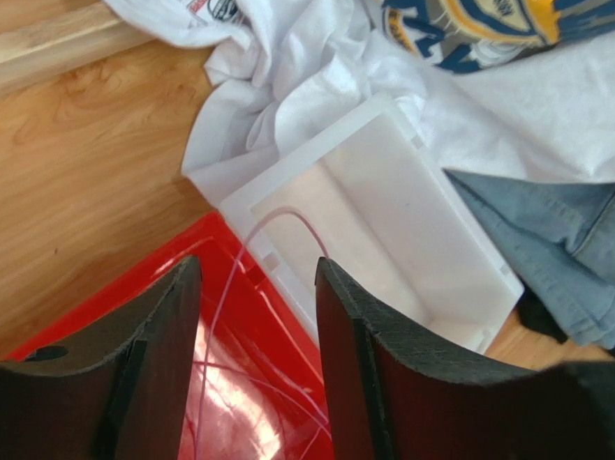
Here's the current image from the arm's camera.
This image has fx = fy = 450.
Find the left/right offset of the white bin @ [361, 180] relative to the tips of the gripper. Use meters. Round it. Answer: Right 0.07 m
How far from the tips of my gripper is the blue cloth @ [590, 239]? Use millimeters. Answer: About 309 mm
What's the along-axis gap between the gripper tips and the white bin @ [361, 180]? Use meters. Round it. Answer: About 0.13 m
